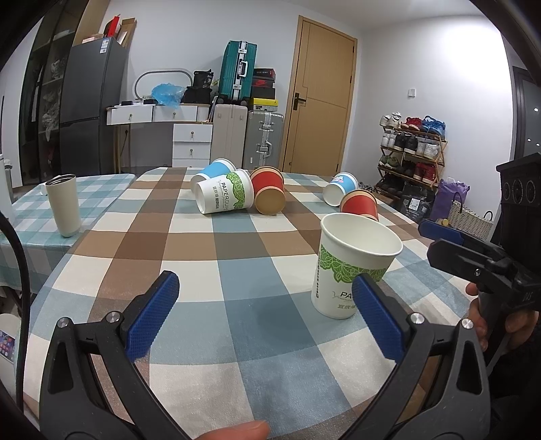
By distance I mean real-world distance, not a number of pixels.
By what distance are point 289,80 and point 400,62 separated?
1.884 meters

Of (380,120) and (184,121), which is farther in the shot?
(380,120)

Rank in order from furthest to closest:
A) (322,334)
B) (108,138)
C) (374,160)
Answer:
(374,160) → (108,138) → (322,334)

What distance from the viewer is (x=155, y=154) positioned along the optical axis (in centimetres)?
245.5

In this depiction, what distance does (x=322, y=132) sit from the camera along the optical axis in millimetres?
3441

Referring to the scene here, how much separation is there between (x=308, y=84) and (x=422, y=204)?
103.05 inches

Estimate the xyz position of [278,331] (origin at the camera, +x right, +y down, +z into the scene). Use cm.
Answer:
(1.2, 11.5, 19.0)

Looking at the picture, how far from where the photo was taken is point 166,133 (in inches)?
92.94

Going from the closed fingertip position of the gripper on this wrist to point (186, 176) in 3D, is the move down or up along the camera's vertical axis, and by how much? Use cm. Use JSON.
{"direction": "up", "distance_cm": 17.2}

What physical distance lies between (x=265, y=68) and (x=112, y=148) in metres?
2.214

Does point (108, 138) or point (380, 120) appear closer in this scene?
point (108, 138)

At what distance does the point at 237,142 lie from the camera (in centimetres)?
220.1

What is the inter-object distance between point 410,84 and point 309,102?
1.747m

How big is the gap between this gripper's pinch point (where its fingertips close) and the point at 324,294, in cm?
10.0

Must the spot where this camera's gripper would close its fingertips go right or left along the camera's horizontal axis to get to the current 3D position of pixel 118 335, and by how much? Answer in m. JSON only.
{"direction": "left", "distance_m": 0.054}

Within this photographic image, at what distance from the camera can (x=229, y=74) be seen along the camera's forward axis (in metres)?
1.888

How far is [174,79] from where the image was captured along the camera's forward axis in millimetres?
2103

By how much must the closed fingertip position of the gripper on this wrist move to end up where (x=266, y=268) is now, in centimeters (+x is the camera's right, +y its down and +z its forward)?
(0.0, 3.5, 15.1)

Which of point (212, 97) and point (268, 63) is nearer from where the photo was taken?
point (212, 97)

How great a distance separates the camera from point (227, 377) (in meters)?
0.134

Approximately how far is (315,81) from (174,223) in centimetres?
361.7

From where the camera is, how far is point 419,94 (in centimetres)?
192.2

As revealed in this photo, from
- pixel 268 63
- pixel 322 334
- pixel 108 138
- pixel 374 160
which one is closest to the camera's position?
pixel 322 334

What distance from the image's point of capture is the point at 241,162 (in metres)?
2.320

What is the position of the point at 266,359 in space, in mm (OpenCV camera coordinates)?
(0, 129, 158)

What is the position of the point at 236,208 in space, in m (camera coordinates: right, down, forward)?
(-0.061, -0.019, 0.418)

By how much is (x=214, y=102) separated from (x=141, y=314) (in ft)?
7.787
